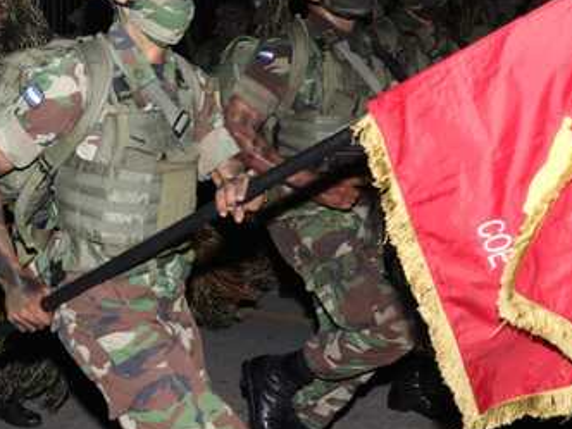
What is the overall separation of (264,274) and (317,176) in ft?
9.14

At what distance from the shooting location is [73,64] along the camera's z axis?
3328 millimetres

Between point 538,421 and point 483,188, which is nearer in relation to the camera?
point 483,188

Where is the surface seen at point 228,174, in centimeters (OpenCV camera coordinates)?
(-19, -13, 365)

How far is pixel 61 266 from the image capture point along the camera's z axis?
3.54 m

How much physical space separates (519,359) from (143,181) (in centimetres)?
120

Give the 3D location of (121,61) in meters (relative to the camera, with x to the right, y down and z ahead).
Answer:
(-0.51, -0.47, 3.43)

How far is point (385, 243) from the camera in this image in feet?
14.6

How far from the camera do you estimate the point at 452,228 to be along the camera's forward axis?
3120mm

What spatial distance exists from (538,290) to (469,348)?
24 centimetres

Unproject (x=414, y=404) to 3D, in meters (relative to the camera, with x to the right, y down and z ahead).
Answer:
(0.60, 0.90, 5.54)

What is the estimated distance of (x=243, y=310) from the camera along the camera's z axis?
7101 mm

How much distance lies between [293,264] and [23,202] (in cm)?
162

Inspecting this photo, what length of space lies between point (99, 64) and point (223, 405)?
110cm

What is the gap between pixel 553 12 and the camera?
3052 mm

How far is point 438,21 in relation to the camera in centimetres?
759

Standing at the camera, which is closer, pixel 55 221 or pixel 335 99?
pixel 55 221

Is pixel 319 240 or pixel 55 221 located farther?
pixel 319 240

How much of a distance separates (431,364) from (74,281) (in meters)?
2.74

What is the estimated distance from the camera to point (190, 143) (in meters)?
3.59

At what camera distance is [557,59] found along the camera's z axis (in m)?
3.05
